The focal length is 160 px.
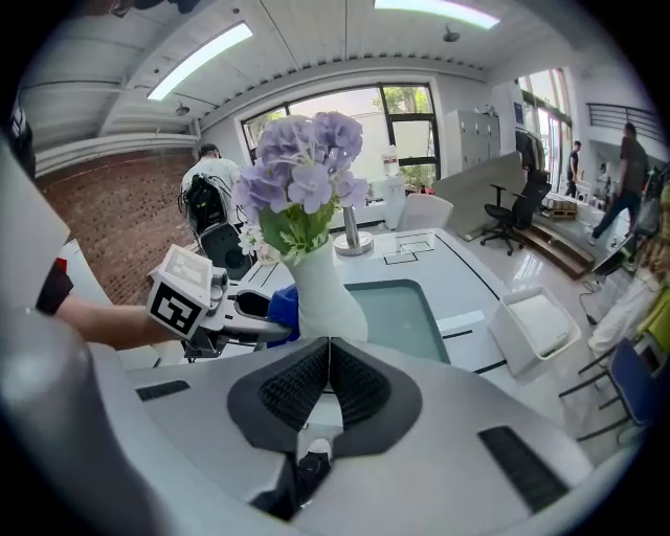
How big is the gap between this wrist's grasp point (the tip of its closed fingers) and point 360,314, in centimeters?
12.3

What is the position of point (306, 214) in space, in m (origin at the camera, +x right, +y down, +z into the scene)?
(-0.020, -0.037, 0.114)

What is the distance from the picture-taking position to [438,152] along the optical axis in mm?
2288

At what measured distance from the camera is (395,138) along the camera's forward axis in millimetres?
2318

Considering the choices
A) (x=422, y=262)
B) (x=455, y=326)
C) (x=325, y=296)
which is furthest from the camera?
(x=422, y=262)

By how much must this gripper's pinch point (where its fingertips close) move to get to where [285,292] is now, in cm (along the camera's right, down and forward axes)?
(-6.4, -1.0, 11.9)

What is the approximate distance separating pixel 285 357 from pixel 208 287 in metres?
0.14

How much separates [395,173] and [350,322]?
2.62 m

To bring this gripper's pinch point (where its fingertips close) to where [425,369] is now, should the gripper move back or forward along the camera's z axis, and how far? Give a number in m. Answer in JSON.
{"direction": "back", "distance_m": 0.046}

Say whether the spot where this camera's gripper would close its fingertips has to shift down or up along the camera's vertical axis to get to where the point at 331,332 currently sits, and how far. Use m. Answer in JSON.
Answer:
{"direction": "down", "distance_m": 0.033}

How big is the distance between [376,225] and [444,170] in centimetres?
170.0

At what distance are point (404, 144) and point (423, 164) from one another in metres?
0.53

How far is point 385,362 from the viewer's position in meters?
0.07

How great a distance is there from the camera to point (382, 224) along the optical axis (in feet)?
9.27

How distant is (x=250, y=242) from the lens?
0.52 meters

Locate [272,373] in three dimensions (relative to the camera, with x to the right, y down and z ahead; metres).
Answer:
(-0.027, 0.049, 0.060)

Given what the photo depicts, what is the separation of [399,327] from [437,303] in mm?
107

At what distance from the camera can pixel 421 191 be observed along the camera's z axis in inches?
106.72

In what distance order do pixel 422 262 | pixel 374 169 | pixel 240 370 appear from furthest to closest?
pixel 374 169, pixel 422 262, pixel 240 370

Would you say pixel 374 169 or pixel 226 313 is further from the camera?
pixel 374 169

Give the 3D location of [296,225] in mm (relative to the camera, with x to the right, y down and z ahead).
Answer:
(-28, -29, 118)

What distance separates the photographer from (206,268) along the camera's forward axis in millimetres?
176

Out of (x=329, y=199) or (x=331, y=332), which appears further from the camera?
(x=331, y=332)

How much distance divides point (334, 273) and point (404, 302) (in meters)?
0.23

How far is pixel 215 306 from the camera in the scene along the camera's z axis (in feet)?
0.54

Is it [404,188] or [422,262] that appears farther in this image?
[404,188]

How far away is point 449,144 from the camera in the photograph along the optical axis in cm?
190.5
